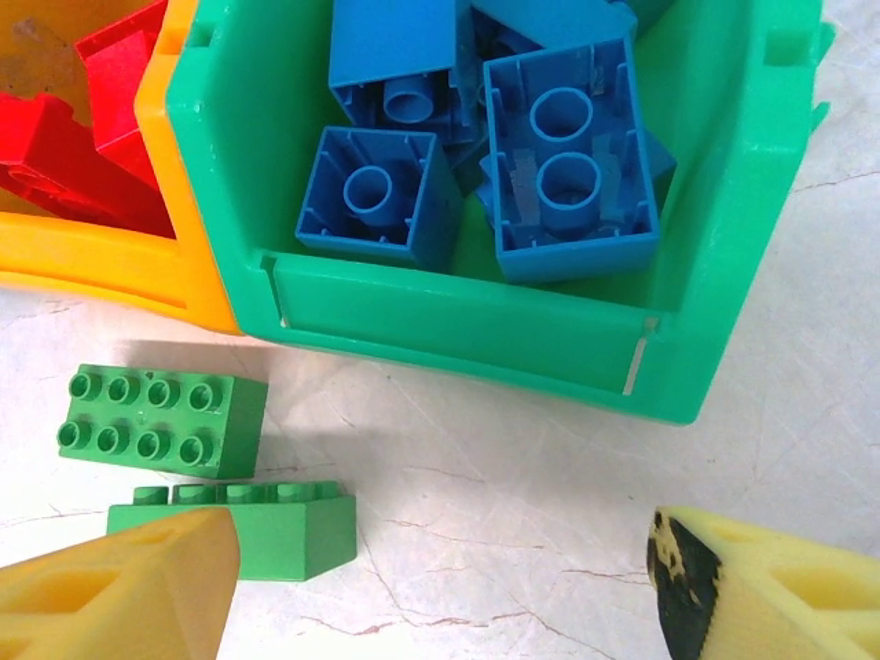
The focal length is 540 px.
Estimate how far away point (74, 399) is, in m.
0.181
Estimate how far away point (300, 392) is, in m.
0.181
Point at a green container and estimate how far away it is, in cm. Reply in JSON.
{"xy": [634, 343], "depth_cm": 11.5}
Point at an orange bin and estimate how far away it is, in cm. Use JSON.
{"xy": [162, 275], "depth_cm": 15.5}
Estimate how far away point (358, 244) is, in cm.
13.2
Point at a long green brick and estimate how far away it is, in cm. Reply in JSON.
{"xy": [194, 425], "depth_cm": 16.7}
